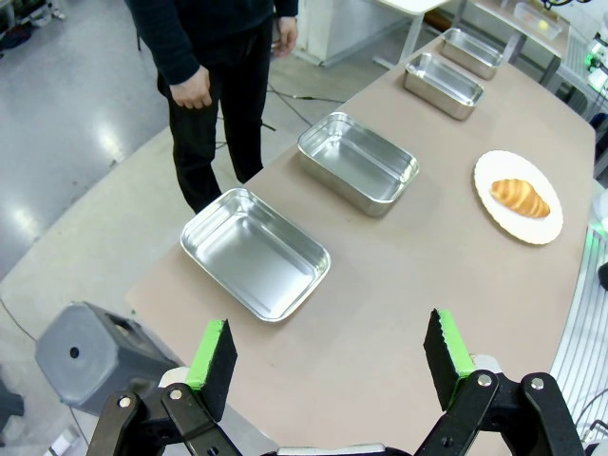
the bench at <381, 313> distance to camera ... 47.5 cm
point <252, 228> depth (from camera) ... 52.4 cm
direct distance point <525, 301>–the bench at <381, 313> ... 26.9 cm
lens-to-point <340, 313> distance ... 47.2 cm
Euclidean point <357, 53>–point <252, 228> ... 225.1 cm
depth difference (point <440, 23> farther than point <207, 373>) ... 259.0 cm
